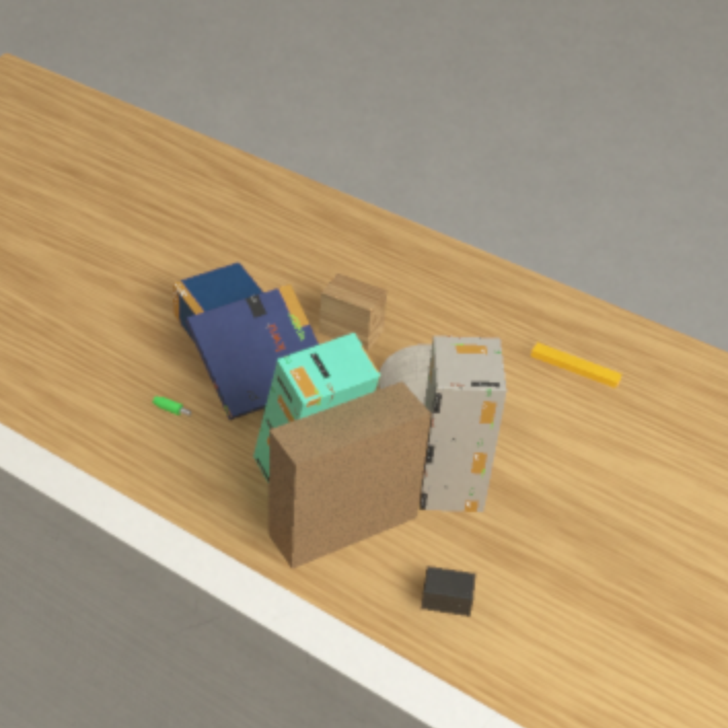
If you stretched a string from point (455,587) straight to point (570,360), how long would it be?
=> Around 12 inches.
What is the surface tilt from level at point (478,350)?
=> Around 0°.
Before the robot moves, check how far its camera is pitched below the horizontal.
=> Around 42°.
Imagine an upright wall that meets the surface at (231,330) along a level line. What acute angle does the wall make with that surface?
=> Around 62°.
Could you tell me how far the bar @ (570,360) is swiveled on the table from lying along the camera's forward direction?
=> Around 65°.
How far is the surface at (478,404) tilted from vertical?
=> Around 0°.
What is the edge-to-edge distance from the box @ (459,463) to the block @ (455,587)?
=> Around 3 inches.
